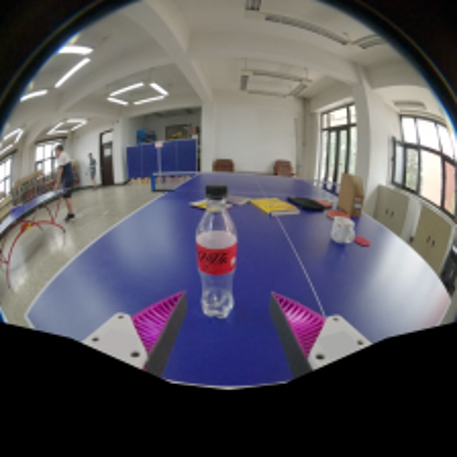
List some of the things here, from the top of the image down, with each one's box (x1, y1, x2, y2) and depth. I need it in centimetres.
blue folding partition: [126, 139, 198, 180], 606.5 cm
brown armchair: [212, 159, 235, 171], 591.2 cm
brown armchair: [273, 161, 294, 177], 585.9 cm
brown cardboard box: [339, 173, 365, 216], 92.2 cm
clear plastic bottle: [196, 186, 237, 318], 24.7 cm
yellow book: [251, 198, 300, 216], 97.5 cm
black pouch: [288, 198, 324, 210], 109.1 cm
yellow book: [190, 200, 233, 210], 98.7 cm
white mug: [331, 216, 355, 243], 57.0 cm

